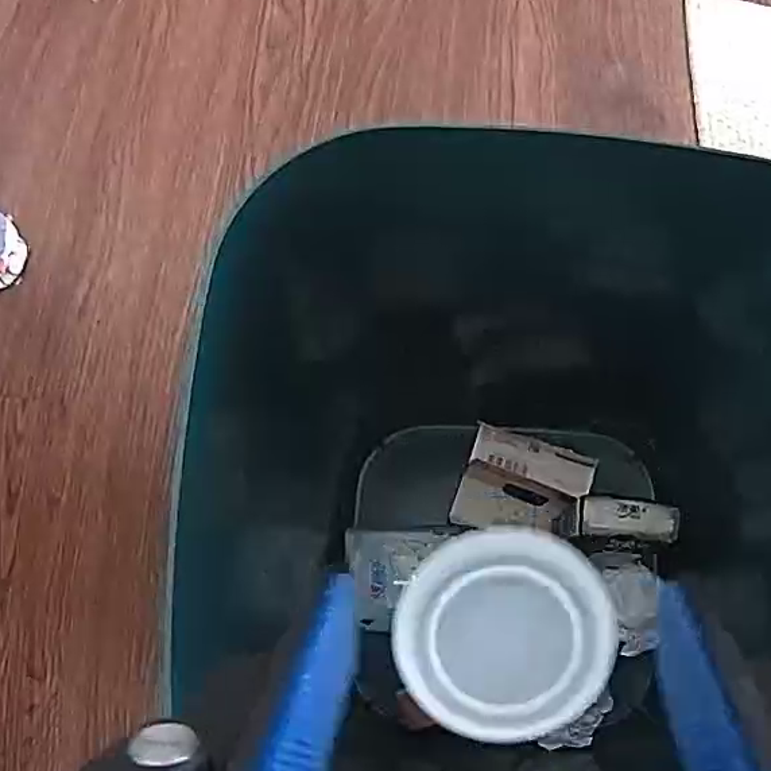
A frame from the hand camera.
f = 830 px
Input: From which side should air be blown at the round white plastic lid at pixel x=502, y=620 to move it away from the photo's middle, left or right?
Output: left
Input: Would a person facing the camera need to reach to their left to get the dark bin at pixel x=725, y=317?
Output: yes
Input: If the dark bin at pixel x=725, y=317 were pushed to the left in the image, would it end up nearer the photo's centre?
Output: yes
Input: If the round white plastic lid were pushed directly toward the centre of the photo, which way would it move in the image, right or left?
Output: left
